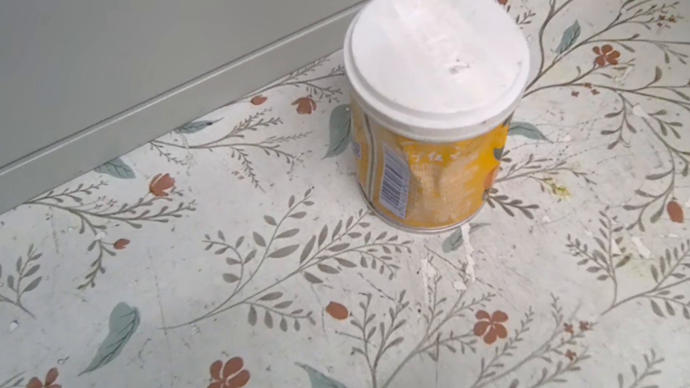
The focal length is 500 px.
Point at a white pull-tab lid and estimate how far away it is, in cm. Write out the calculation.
Position in the image: (435, 48)
Edge pixels: (358, 96), (517, 26)
Size in pixels = √((517 - 358)² + (96 - 26)²) = 174 px
Real size ≈ 6.4 cm
Depth = focal length · real size / size in pixels = 500 · 6.4 / 174 = 18.4 cm
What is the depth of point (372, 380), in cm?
19.1
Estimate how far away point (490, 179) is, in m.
0.206
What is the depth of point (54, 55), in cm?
19.2
